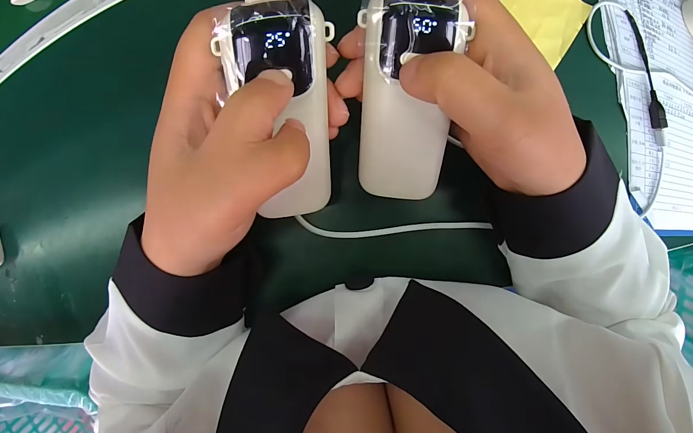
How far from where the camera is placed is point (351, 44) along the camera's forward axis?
15.3 centimetres

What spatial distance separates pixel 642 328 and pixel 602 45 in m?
0.235

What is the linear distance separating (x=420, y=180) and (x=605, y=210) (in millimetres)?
107

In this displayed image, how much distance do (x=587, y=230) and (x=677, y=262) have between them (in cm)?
36.3

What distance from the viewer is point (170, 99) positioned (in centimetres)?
12.7

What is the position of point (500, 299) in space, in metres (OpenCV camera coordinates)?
(0.096, 0.050, 0.203)

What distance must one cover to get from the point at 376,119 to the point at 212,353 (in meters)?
0.170

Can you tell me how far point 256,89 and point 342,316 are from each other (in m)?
0.137

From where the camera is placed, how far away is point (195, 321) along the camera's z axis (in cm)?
17.8

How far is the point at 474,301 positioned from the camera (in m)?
0.201

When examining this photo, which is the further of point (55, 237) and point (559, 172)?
point (55, 237)

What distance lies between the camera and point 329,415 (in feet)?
0.548

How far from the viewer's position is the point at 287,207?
180 millimetres

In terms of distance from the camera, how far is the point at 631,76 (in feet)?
0.734

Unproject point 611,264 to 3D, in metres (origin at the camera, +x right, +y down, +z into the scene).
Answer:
(0.159, 0.024, 0.169)

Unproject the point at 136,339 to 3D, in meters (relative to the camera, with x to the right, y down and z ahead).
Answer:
(-0.126, 0.069, 0.176)

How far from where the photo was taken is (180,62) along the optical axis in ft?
0.411

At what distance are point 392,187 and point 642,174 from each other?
242 millimetres

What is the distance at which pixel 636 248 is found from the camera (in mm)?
176
